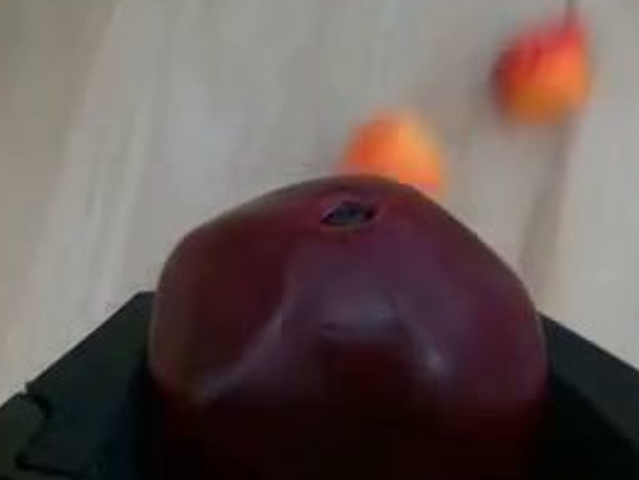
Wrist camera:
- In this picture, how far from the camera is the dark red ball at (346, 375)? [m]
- 0.075 meters, roughly.
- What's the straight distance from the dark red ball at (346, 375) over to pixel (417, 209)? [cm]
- Best guess: 2.1 centimeters.
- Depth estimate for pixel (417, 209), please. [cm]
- The camera is 8.7 centimeters from pixel (417, 209).
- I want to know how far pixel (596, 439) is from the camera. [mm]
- I'd say 76 millimeters.
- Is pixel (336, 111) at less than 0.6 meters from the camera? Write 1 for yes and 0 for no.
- 1
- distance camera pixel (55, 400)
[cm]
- Depth: 7.3 centimeters.
